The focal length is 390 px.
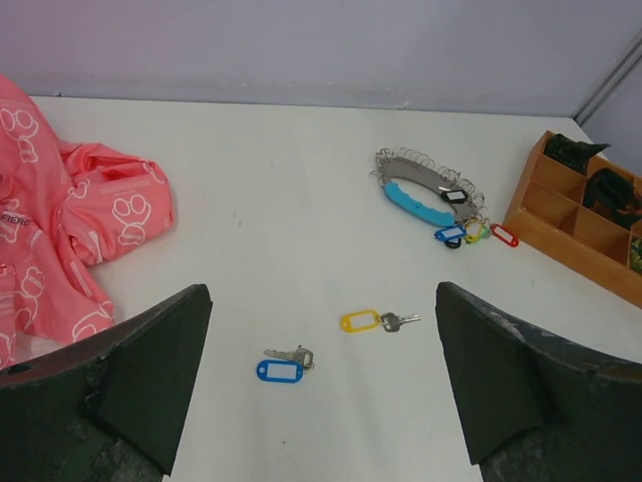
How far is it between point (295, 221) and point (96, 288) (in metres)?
0.249

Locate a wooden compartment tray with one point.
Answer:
(562, 226)

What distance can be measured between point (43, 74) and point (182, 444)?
1.821ft

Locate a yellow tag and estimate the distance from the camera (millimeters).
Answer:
(371, 321), 469 millimeters

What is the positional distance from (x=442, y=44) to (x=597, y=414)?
2.423 ft

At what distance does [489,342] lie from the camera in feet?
0.328

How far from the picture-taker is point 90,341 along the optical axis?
0.300 feet

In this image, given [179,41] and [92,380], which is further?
[179,41]

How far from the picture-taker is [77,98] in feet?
1.910

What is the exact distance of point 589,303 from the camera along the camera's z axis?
1.841 feet

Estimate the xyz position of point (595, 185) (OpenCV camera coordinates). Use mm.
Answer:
(436, -89, 629)

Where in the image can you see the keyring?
[426, 192]

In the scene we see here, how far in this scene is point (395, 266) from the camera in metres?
0.526

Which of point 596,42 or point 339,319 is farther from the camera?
point 596,42

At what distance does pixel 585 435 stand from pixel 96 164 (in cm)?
55.3

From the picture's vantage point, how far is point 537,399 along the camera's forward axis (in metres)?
0.077

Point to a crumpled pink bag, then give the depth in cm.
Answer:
(60, 222), 41.5 cm

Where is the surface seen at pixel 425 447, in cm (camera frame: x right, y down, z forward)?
(10.1, 21.3, 39.9)

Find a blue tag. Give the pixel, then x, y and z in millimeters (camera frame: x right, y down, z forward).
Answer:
(282, 369), at (-47, 136, 413)

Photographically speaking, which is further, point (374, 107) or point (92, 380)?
point (374, 107)

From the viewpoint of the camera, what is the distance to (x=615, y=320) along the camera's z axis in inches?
21.79

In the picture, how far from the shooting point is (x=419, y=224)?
1.908 feet
